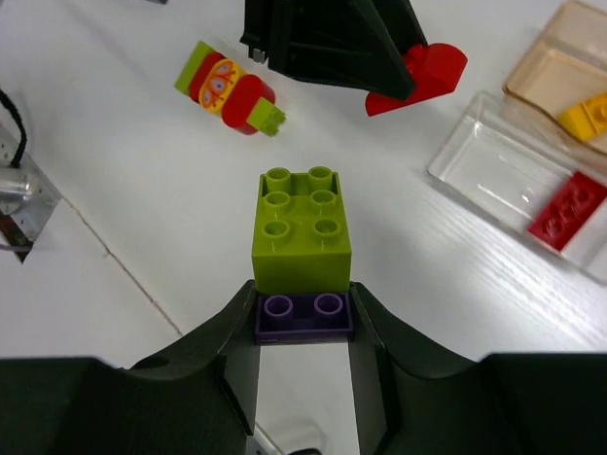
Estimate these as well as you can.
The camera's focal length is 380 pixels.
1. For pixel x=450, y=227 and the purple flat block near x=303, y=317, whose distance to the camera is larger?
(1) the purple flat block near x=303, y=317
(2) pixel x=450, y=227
2
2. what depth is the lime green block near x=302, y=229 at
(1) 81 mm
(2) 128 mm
2
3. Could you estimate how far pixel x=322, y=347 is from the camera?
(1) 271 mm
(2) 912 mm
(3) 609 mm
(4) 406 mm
4
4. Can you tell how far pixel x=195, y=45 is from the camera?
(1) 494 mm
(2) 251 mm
1
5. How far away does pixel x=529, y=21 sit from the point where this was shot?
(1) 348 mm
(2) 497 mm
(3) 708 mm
1
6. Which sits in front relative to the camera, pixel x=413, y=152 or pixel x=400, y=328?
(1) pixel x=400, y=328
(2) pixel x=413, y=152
1
